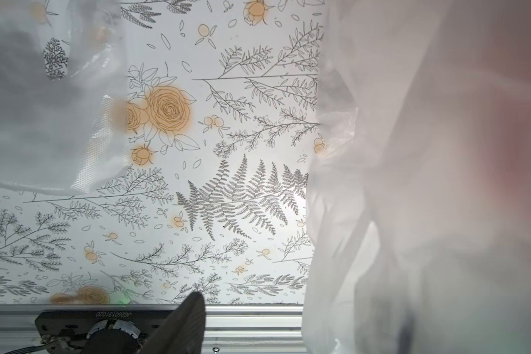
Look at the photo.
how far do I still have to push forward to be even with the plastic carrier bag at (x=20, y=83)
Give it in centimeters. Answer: 18 centimeters
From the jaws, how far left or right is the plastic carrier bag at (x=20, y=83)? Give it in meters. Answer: 0.24 meters to the left
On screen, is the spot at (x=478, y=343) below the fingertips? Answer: yes
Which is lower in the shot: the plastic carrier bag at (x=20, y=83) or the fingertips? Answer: the fingertips
